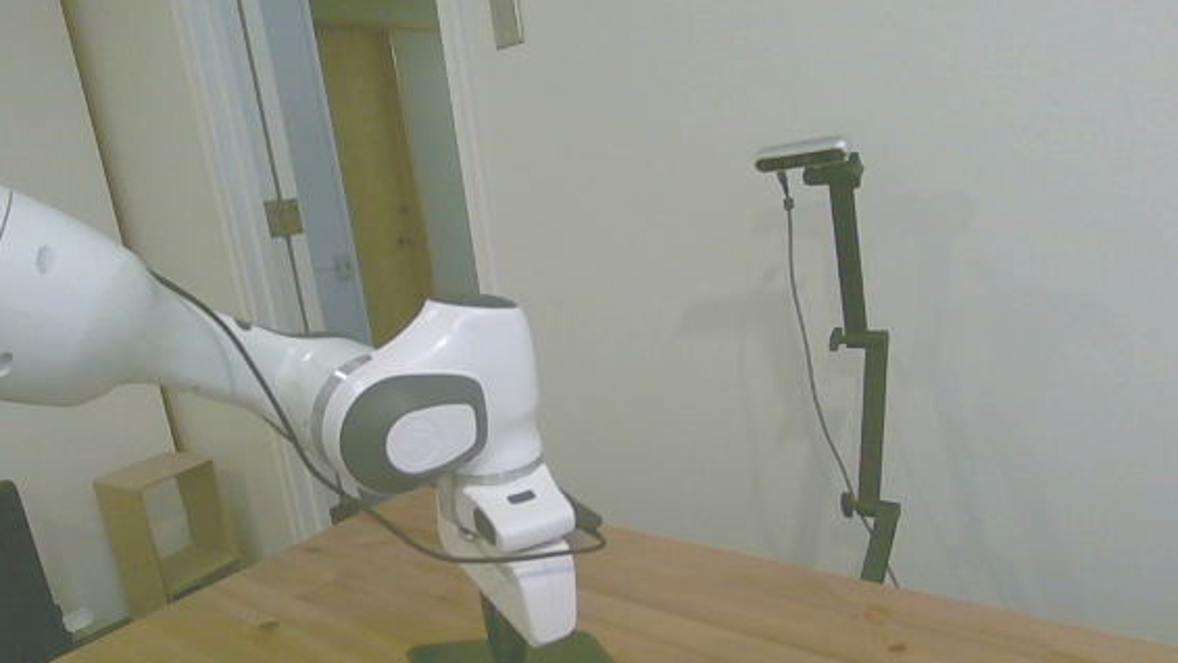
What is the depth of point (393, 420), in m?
0.550
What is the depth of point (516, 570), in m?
0.606
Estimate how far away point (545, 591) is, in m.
0.611
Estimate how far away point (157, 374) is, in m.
0.548
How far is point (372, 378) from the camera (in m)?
0.565
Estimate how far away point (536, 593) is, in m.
0.608
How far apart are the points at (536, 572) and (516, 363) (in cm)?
15.5
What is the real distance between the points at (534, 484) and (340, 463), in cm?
15.6
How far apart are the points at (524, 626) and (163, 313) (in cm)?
34.0
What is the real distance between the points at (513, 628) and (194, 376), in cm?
33.1
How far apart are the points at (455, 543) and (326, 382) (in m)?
0.217
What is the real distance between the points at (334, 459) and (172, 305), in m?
0.145
